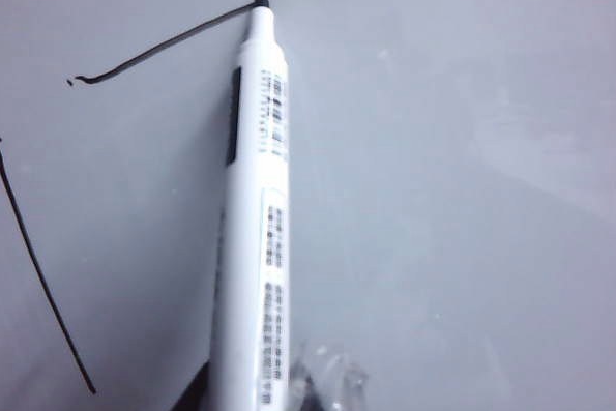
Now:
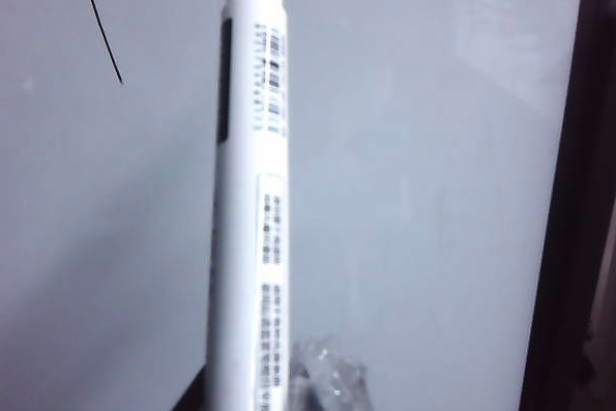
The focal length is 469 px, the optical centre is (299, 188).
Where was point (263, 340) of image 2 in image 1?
moved
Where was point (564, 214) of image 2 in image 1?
out of view
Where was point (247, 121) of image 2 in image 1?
moved
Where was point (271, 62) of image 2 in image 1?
moved
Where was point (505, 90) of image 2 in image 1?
out of view
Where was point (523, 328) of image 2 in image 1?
out of view
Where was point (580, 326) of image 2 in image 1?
out of view
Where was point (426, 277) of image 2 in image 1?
out of view
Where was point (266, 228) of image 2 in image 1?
moved
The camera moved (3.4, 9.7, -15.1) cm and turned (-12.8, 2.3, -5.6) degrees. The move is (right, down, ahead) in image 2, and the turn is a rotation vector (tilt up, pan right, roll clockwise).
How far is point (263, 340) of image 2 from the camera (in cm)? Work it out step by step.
Same point in image 1: it moved, so can't triangulate
Estimated depth ≈ 7.8 cm
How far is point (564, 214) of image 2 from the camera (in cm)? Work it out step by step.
Same point in image 1: out of view, so can't triangulate
Estimated depth ≈ 35.9 cm
